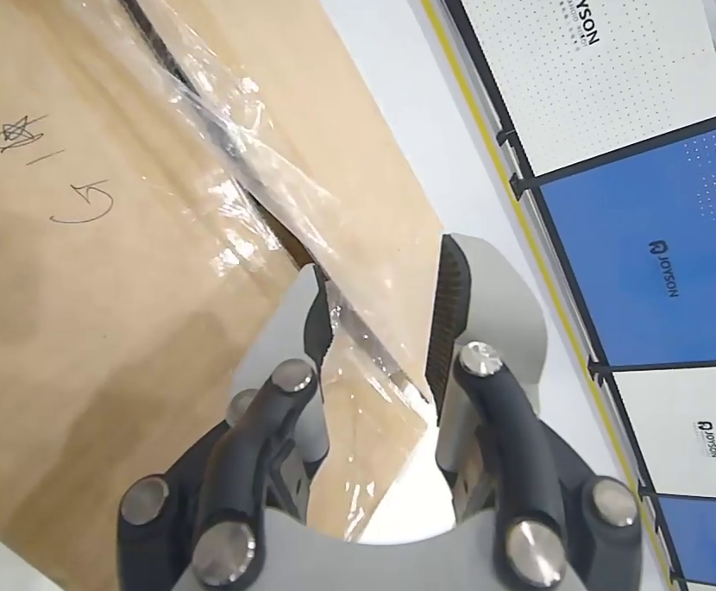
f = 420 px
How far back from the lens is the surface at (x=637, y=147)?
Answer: 1.95 metres
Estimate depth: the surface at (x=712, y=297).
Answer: 2.21 metres
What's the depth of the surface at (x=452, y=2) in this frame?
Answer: 1.97 metres
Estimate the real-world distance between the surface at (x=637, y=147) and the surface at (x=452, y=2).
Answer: 1.24 metres
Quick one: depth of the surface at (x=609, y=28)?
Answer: 1.69 metres
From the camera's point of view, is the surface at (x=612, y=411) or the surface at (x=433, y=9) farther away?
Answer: the surface at (x=612, y=411)
